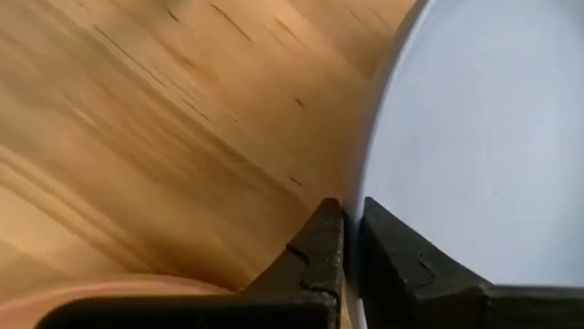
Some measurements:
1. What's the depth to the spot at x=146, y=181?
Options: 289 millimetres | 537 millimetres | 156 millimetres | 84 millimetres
156 millimetres
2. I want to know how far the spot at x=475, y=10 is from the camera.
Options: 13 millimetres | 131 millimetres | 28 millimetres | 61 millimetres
131 millimetres
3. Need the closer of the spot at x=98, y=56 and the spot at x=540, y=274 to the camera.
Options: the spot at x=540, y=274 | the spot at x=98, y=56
the spot at x=98, y=56
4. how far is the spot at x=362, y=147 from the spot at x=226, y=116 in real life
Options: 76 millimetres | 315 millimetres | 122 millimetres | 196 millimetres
76 millimetres
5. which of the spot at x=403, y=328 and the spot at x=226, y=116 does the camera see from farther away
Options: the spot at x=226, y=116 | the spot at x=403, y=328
the spot at x=226, y=116
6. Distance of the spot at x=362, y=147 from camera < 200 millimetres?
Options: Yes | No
Yes
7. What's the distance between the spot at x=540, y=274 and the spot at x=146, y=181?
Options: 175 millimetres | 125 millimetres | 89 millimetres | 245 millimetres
175 millimetres
